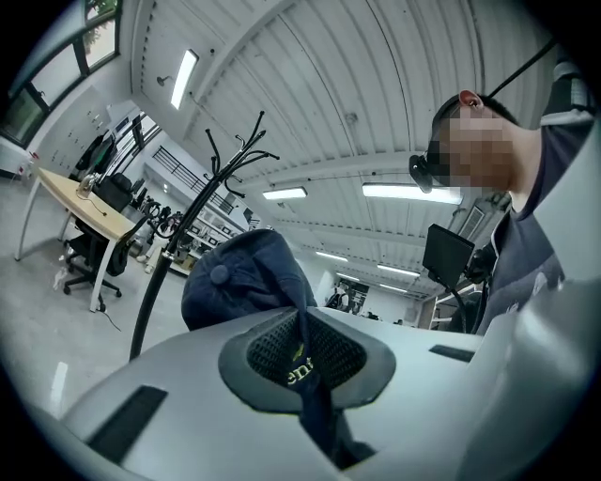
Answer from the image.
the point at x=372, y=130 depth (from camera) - 4.3 feet.
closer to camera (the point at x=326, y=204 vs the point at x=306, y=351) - The point at x=306, y=351.
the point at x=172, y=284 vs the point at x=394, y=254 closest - The point at x=172, y=284.
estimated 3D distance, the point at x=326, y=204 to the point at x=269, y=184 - 4.3 feet.
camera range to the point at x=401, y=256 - 11.4 feet.
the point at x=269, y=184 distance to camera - 9.9 feet.
